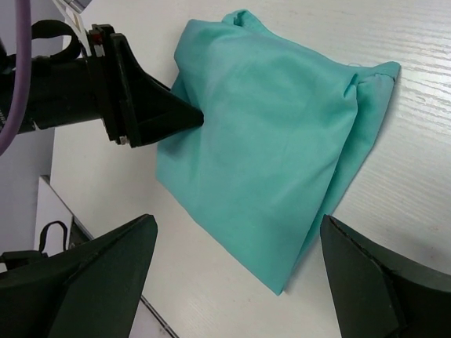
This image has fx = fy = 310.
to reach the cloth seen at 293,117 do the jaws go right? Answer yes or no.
Yes.

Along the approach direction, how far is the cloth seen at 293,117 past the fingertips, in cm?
Roughly 12.2 centimeters.

